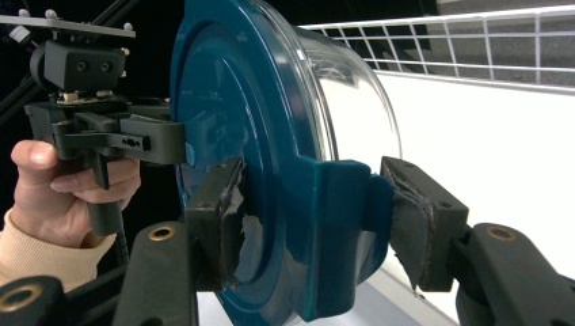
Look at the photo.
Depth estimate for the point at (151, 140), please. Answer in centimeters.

16.5 centimeters

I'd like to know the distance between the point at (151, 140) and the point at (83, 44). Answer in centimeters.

11.8 centimeters

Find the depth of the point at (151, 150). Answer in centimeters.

16.7 centimeters

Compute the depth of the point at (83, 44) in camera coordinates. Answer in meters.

0.217 meters

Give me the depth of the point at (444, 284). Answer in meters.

0.069 meters

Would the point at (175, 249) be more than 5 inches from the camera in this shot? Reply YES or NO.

NO

